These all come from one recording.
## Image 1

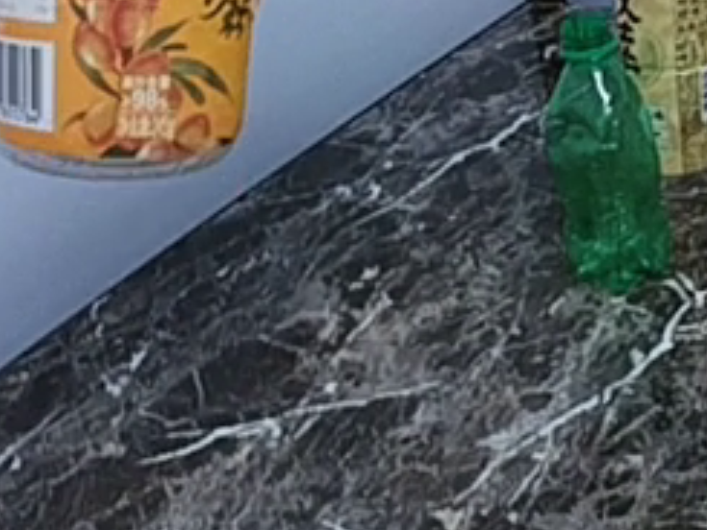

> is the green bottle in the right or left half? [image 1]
right
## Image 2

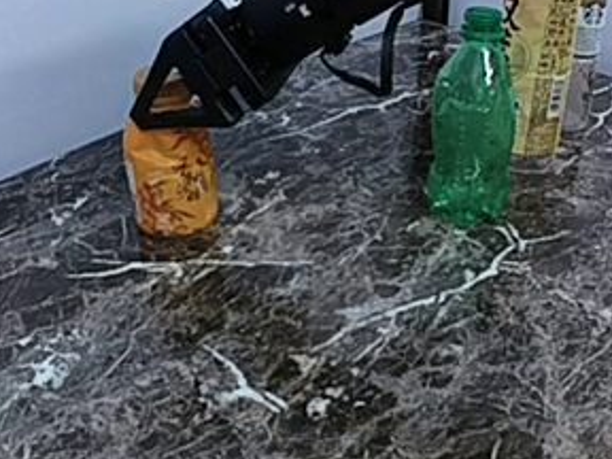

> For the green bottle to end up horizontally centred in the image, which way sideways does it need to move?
left
